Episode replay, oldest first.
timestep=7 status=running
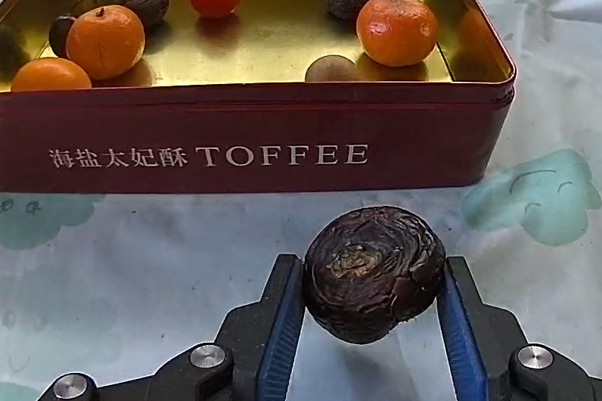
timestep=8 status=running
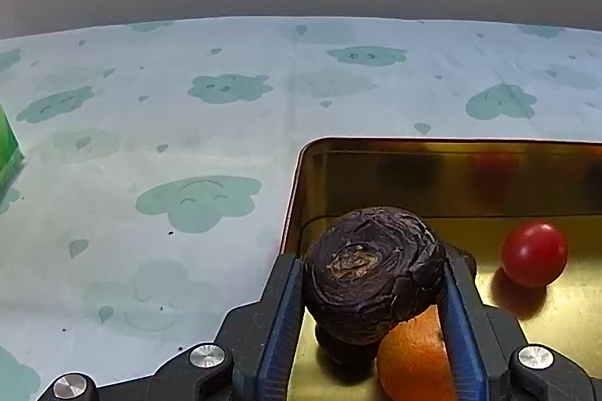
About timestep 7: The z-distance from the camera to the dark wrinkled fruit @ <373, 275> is 0.108 m.
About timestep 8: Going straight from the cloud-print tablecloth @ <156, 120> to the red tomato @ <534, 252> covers 0.252 m.
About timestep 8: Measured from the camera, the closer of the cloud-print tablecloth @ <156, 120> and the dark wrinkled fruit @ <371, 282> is the dark wrinkled fruit.
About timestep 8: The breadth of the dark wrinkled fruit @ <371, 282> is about 0.037 m.
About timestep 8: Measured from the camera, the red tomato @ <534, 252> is 0.188 m away.
